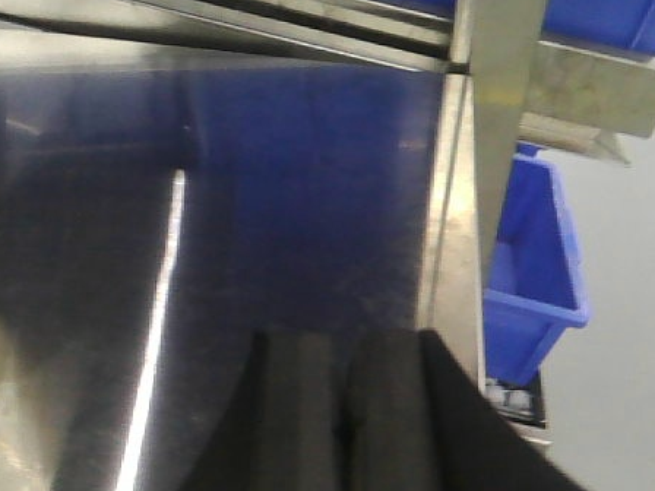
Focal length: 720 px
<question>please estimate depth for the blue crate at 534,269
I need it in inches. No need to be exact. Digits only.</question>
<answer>47</answer>
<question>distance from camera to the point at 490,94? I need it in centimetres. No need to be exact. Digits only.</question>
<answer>56</answer>
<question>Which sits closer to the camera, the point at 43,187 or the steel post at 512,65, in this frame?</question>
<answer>point at 43,187</answer>
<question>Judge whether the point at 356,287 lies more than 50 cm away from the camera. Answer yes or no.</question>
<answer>No</answer>
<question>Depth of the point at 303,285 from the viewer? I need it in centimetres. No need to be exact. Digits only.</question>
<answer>37</answer>
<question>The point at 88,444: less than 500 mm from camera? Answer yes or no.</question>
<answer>Yes</answer>
